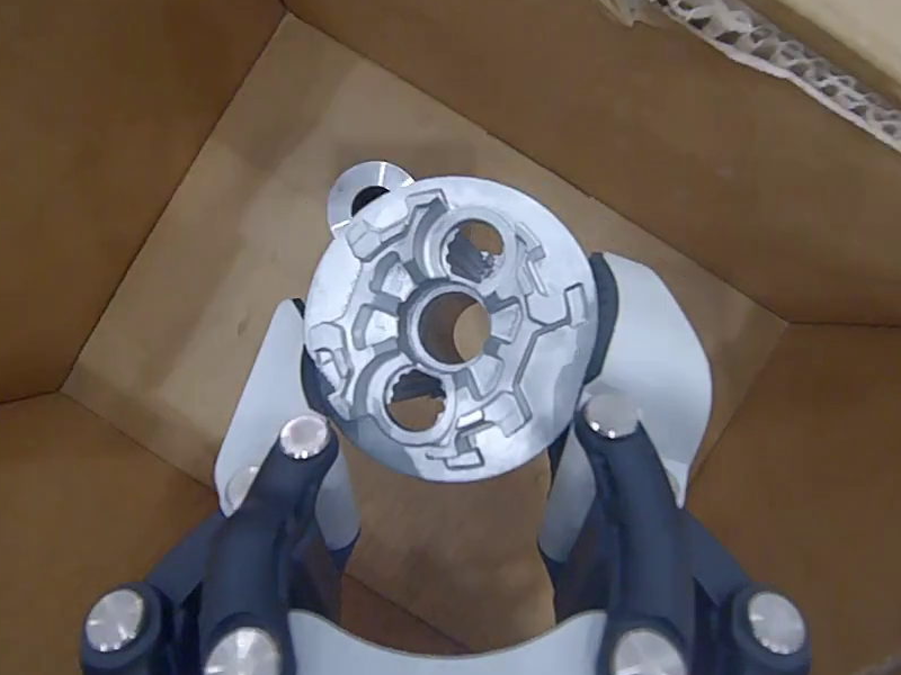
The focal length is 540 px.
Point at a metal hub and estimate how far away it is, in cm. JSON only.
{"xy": [445, 405], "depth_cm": 9.5}
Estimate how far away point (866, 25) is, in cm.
10.4
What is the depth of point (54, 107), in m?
0.17
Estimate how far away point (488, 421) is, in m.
0.10
